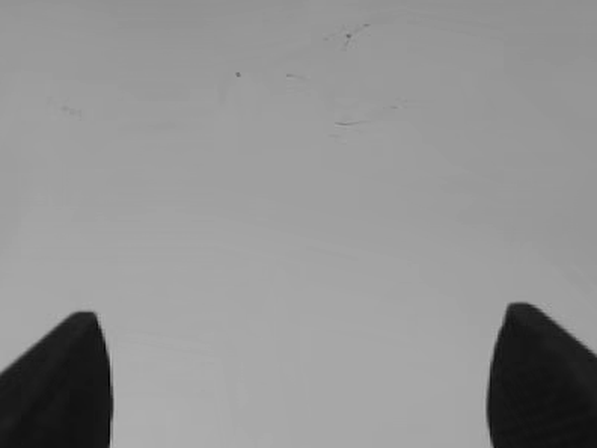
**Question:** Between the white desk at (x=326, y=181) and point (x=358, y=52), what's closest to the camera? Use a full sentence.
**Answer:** Measured from the camera, the closer of the white desk at (x=326, y=181) and point (x=358, y=52) is the white desk at (x=326, y=181).

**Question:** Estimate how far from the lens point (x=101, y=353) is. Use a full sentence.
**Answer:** The picture puts point (x=101, y=353) at a depth of 11.5 cm.

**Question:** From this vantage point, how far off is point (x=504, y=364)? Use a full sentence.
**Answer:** Relative to the camera, point (x=504, y=364) sits at a depth of 11.5 cm.

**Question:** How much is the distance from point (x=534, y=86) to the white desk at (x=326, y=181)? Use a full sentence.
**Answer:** From point (x=534, y=86) to the white desk at (x=326, y=181) it is 16.3 cm.

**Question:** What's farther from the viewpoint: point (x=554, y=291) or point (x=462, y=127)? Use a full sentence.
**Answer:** Of point (x=554, y=291) and point (x=462, y=127), the one with the larger depth is point (x=462, y=127).

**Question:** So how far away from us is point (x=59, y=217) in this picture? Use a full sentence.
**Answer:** From the lens, point (x=59, y=217) is about 39.7 cm away.

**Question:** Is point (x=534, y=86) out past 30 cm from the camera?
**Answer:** Yes

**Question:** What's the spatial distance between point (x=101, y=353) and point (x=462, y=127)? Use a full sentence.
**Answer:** In the real scene, point (x=101, y=353) and point (x=462, y=127) are separated by 37.1 cm, point to point.

